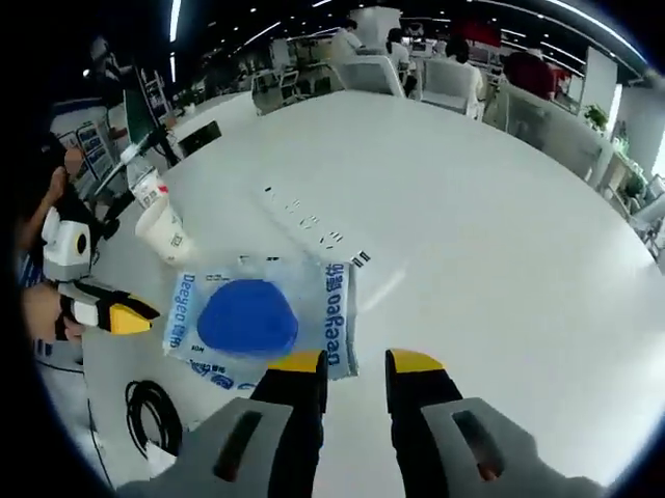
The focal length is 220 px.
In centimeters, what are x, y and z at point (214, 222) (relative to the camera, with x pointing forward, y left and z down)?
(30.4, 21.6, -5.0)

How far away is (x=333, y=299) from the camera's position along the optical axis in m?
0.197

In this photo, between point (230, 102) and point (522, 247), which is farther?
point (230, 102)

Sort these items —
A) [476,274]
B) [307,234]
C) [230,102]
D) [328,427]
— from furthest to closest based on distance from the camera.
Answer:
[230,102] > [307,234] > [476,274] > [328,427]

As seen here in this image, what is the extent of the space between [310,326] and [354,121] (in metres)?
0.498

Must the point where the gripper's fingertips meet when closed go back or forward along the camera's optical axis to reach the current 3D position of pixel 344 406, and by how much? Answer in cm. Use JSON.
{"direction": "forward", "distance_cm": 2.2}

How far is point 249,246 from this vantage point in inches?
10.37

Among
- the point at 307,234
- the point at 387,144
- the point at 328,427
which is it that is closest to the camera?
the point at 328,427

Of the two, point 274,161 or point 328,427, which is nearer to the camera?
point 328,427

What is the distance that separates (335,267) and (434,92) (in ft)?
5.590

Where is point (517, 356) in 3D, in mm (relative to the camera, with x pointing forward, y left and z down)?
(149, -165, 101)

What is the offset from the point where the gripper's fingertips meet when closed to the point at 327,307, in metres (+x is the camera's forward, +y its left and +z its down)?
(0.066, 0.030, -0.006)

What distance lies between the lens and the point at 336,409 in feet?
0.487

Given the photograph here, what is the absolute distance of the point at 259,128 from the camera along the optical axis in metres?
0.558

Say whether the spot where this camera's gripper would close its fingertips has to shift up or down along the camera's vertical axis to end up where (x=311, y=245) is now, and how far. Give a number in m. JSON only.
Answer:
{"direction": "up", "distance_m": 0.065}

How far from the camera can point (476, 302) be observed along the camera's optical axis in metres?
0.191

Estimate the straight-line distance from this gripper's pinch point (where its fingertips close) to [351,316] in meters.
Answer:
0.068

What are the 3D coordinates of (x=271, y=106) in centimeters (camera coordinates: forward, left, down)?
(291.9, 129.4, -247.2)

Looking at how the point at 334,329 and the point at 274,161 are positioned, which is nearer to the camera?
the point at 334,329

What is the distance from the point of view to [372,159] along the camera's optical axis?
357 mm

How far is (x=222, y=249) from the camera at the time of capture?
26.3 centimetres

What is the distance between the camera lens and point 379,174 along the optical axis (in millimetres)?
327

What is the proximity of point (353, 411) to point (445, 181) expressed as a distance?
326mm

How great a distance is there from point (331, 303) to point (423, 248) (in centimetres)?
11.8

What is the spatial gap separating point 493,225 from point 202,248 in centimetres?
41.0

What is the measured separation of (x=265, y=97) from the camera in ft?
9.106

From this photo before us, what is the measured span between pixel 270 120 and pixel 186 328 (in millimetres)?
655
